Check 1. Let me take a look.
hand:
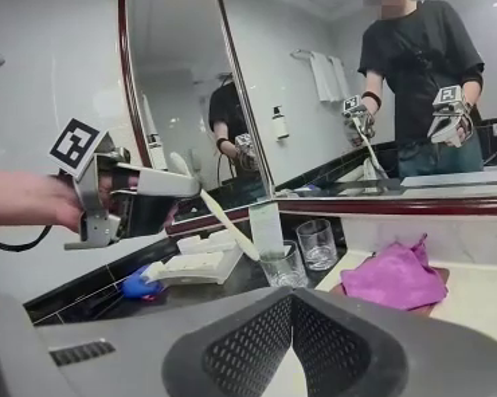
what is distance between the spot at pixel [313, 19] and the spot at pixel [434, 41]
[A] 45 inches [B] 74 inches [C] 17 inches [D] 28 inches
A
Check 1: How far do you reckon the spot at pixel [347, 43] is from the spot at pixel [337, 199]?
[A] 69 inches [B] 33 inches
A
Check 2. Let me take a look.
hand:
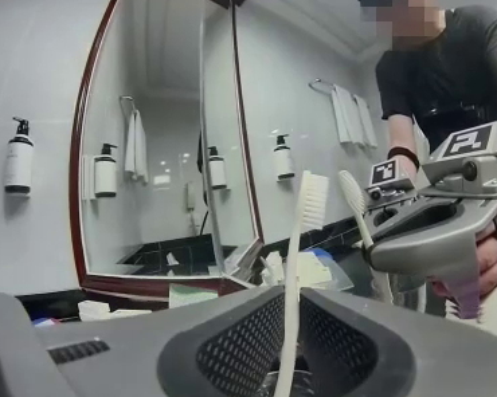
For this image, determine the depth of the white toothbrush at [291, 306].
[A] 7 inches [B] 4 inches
B
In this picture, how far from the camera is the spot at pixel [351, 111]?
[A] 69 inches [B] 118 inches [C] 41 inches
C
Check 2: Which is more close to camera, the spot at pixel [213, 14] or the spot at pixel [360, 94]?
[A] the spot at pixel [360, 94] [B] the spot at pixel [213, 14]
B
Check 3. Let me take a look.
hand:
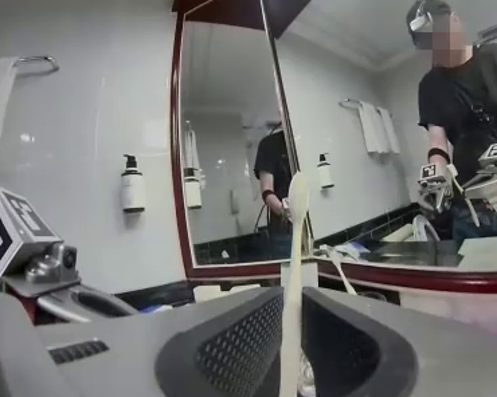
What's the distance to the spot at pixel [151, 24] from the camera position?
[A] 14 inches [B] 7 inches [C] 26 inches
C
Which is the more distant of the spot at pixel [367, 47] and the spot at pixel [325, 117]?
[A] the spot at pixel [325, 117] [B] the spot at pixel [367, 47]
B
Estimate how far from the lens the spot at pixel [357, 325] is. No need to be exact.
2 inches
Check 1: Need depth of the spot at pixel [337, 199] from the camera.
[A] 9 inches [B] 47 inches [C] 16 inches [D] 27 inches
C
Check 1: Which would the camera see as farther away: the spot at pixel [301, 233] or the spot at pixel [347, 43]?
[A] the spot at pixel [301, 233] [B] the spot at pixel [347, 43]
B
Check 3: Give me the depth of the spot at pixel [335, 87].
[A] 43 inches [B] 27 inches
A
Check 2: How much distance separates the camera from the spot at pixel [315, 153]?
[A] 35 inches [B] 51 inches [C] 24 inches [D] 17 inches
A
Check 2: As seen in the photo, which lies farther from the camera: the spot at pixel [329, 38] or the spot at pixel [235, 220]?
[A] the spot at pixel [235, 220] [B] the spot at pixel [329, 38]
B
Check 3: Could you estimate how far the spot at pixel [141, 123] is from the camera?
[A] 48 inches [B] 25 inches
B
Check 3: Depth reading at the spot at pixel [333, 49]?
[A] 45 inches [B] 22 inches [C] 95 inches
A
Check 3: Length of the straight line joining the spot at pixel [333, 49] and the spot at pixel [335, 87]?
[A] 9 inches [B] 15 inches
B
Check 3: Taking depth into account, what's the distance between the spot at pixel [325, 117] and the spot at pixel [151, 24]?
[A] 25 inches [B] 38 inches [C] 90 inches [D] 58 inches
B
